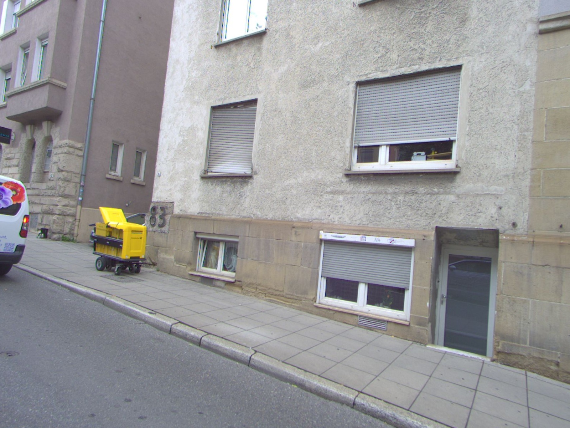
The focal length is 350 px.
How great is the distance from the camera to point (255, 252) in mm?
7424

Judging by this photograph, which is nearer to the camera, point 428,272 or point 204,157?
point 428,272

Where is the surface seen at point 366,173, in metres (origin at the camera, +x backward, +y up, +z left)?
(-6.25, 0.71, -1.46)

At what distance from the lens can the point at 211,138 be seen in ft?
28.9

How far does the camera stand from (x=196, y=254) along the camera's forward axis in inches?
341

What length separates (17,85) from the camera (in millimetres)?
14807

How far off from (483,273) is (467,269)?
0.25 m

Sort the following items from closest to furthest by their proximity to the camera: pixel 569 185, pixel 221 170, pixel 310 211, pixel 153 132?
pixel 569 185 → pixel 310 211 → pixel 221 170 → pixel 153 132

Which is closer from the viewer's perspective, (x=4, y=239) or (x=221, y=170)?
(x=4, y=239)

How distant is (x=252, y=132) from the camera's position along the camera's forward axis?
8.12 meters

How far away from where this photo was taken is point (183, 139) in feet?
30.5

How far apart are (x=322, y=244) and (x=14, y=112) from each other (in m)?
14.4

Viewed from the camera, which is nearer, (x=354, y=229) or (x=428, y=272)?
(x=428, y=272)

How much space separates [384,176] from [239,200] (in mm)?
3365

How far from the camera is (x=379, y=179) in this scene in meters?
6.13

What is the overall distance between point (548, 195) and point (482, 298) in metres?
1.91

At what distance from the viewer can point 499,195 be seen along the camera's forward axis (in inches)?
199

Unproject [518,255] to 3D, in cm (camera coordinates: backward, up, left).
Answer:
(-476, -56, -329)

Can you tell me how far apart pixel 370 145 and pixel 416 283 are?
8.28 feet

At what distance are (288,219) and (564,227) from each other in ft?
14.9

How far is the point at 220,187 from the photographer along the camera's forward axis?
8.36m

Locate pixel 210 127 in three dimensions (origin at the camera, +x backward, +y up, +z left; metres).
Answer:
(-8.84, 2.05, 1.83)

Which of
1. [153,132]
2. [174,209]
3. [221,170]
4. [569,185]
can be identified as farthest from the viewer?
[153,132]
